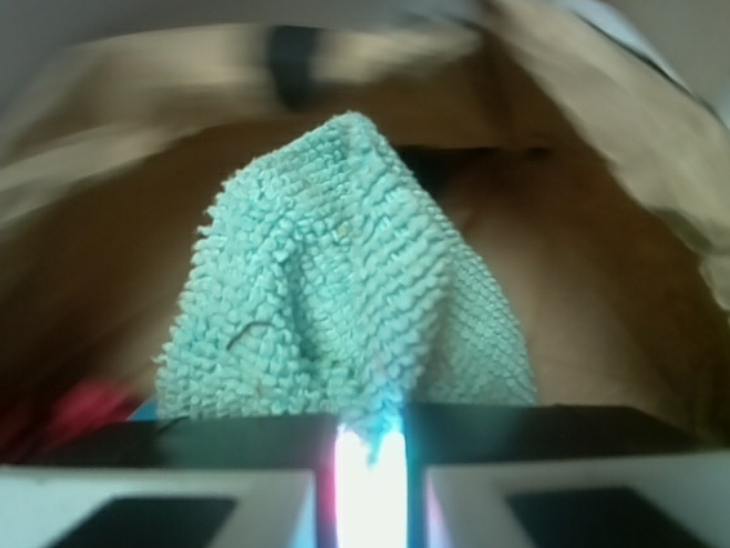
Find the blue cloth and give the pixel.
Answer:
(335,286)

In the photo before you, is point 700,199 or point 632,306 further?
point 632,306

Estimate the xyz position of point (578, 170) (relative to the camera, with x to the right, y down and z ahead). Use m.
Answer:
(0.078, -0.038, 0.156)

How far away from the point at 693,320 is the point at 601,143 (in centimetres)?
12.2

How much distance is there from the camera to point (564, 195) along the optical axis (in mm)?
159

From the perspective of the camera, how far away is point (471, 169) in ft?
0.552

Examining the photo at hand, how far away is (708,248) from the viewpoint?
6.2 cm

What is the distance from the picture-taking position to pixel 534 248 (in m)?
0.164

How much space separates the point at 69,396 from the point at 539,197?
7.82 inches

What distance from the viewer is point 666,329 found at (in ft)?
0.492

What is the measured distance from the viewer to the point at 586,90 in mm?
61

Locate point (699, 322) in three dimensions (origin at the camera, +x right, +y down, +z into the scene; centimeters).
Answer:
(11.7, 1.7, 14.3)

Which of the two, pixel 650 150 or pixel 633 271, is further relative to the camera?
pixel 633 271

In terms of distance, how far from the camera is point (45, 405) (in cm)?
15.1

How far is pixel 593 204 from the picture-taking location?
15.5 centimetres

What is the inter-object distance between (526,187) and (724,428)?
109mm

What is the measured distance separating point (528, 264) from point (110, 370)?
17.3cm

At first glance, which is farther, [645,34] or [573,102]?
[645,34]
